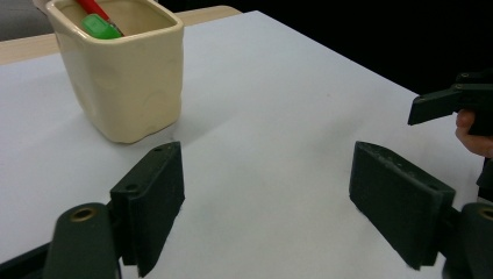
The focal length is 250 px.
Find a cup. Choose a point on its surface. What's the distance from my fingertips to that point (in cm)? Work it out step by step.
Where the fingertips would meet: at (267, 156), depth ≈ 11.4 cm
Cup: at (124, 70), depth ≈ 18.7 cm
Ahead = object depth − fingertip depth = 18.7 − 11.4 = 7.3 cm
Right of the fingertips ≈ -10.0 cm
Down from the fingertips ≈ -5.9 cm
Distance = √(ahead² + right² + down²) = √(7.3² + (-10.0)² + (-5.9)²) = 13.7 cm
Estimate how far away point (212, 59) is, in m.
0.398
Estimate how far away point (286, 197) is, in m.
0.248
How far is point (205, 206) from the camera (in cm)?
22.4
